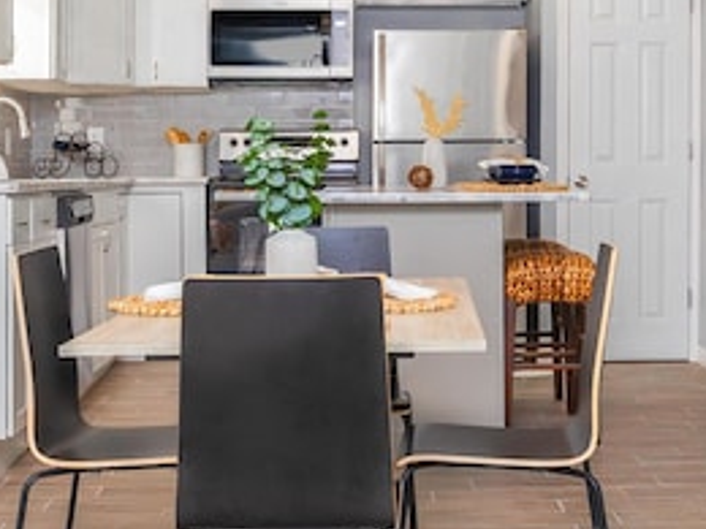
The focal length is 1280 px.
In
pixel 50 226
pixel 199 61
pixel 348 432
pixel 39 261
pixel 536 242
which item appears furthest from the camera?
pixel 199 61

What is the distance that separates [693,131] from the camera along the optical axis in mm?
6128

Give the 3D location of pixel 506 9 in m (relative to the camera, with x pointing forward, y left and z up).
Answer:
(6.45, -0.78, 1.30)

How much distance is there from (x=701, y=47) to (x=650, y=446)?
2.37 m

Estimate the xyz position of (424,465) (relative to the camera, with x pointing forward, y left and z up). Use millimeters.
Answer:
(2522, -138, -388)

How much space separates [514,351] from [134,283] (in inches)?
76.4

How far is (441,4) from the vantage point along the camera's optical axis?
634 cm

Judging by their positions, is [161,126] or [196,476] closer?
[196,476]

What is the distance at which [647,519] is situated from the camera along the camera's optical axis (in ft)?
11.8

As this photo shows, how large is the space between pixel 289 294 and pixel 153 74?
176 inches

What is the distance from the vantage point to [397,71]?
6.12m

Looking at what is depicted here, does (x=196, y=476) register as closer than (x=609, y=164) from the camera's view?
Yes

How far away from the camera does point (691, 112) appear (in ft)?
20.1

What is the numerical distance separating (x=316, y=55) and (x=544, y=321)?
1739 millimetres

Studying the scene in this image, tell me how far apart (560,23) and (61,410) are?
13.1 feet

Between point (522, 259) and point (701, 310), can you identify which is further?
point (701, 310)

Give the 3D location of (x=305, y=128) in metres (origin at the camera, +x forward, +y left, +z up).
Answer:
(6.57, 0.25, 0.70)

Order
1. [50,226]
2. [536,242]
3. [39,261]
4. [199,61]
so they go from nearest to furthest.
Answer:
[39,261], [50,226], [536,242], [199,61]

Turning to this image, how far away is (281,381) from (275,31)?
4.43 metres

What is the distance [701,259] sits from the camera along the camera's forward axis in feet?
20.1

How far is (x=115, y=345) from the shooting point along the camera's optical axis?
225cm

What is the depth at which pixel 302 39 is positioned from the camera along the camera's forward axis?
6.27 metres

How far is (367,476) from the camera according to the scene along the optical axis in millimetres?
2077
